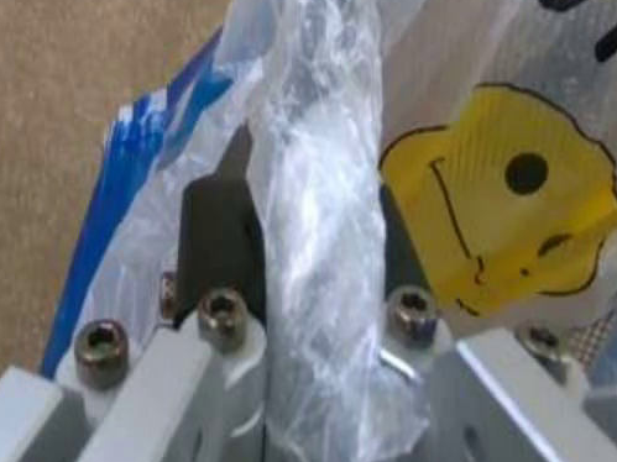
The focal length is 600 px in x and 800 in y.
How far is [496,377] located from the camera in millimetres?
87

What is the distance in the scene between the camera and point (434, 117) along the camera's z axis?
0.217 m

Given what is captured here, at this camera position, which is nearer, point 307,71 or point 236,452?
point 236,452

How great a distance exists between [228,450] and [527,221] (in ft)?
0.579

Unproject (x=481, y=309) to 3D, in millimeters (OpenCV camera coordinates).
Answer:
(72, 24, 270)

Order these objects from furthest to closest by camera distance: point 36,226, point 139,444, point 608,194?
1. point 36,226
2. point 608,194
3. point 139,444

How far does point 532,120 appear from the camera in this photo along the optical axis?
21.4 cm

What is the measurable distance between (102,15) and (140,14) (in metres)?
0.038

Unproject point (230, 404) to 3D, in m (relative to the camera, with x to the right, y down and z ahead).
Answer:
(-0.012, 0.020, 0.094)

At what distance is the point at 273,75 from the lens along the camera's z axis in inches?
4.85

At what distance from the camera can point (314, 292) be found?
104mm

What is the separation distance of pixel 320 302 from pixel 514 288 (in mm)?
176

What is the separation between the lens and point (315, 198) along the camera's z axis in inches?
4.28

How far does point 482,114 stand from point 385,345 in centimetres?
13.0

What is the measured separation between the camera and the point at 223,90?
0.507 feet

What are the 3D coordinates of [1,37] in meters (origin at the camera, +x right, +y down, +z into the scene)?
(-0.256, -0.121, 0.464)

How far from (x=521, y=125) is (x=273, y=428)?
14.8 cm

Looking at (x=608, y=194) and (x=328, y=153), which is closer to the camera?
(x=328, y=153)

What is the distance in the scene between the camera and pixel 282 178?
4.43 inches

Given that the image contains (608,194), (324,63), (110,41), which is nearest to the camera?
(324,63)

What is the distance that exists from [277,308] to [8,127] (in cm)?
42.3

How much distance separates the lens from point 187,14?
57.8cm

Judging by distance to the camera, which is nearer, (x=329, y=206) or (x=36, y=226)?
(x=329, y=206)
